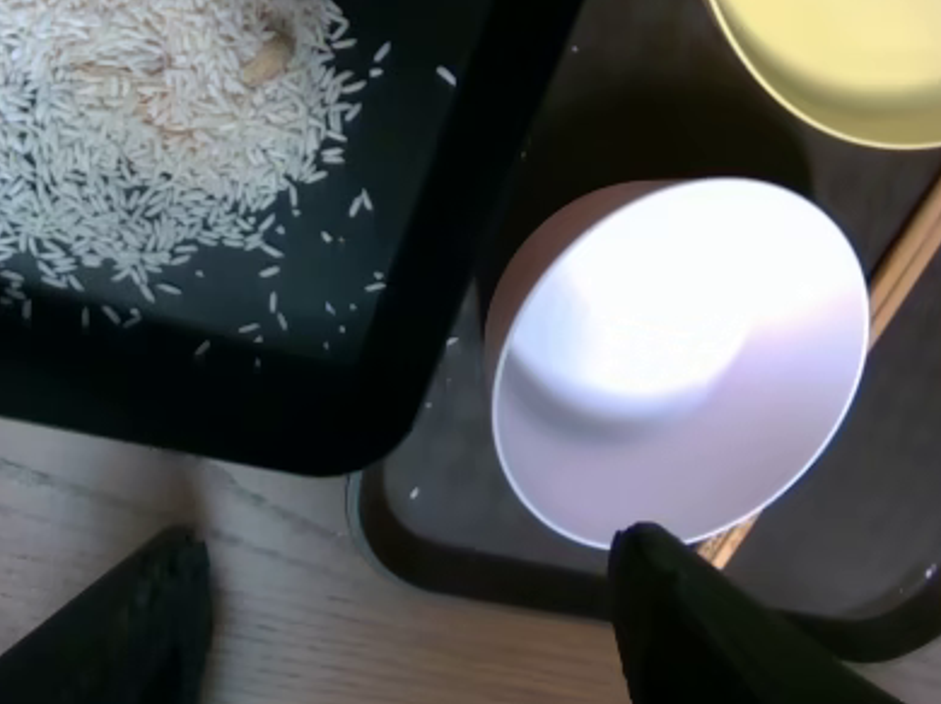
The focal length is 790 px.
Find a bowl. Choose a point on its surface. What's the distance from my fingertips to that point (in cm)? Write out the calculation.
Where the fingertips would meet: at (396, 566), depth ≈ 9.5 cm
Bowl: at (679, 321), depth ≈ 26.9 cm
Forward = object depth - fingertip depth = 26.9 - 9.5 = 17.4 cm
Right of the fingertips ≈ 9.5 cm
Down from the fingertips ≈ -2.2 cm
Distance = sqrt(forward^2 + right^2 + down^2) = sqrt(17.4^2 + 9.5^2 + (-2.2)^2) = 19.9 cm
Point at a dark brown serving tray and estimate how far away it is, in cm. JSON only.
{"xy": [872, 550], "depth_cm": 33.8}
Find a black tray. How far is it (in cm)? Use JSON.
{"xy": [288, 403], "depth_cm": 24.6}
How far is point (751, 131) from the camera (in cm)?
25.6
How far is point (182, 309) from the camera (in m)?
0.237
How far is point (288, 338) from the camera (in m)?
0.248
